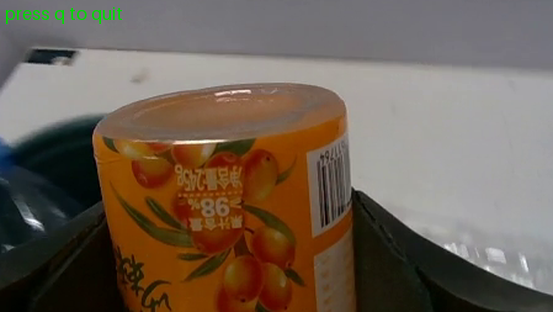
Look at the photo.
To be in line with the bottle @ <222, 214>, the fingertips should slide 0.002 m to the left.
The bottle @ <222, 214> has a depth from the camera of 0.099 m.
